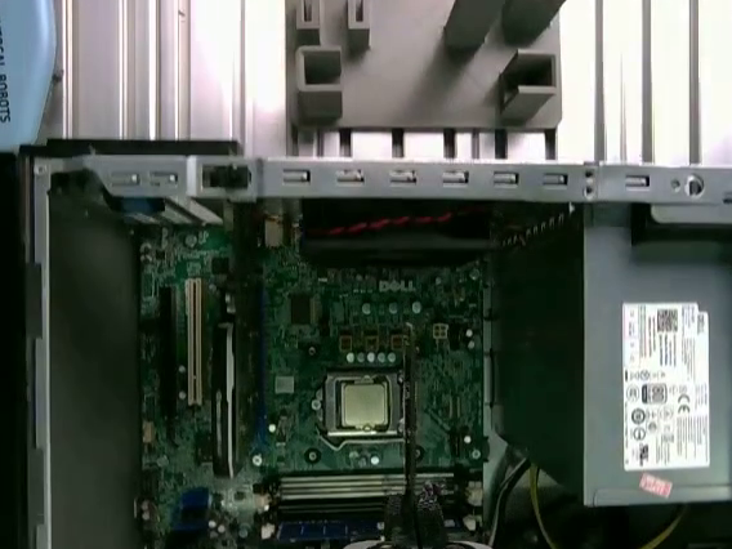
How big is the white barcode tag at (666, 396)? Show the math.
Physical size ≈ 7.7 cm
Opposite edges: (666, 304), (666, 468)
Size in the image = 468 - 304 = 164 px
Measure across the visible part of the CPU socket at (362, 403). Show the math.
Physical size ≈ 4.9 cm
Opposite edges: (362, 373), (362, 441)
Size in the image = 441 - 373 = 68 px
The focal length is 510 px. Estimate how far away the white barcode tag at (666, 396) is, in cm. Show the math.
Depth = focal length · physical size / size in the image = 510 · 7.7 / 164 = 23.9 cm
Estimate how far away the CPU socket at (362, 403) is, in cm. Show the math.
Depth = focal length · physical size / size in the image = 510 · 4.9 / 68 = 36.8 cm
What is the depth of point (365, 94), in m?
0.38
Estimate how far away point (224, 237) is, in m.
0.36
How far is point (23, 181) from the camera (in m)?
0.20
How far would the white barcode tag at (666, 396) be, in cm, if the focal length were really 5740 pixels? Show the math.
Depth = focal length · physical size / size in the image = 5740 · 7.7 / 164 = 269.5 cm
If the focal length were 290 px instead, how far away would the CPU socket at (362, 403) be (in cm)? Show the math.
Depth = focal length · physical size / size in the image = 290 · 4.9 / 68 = 20.9 cm
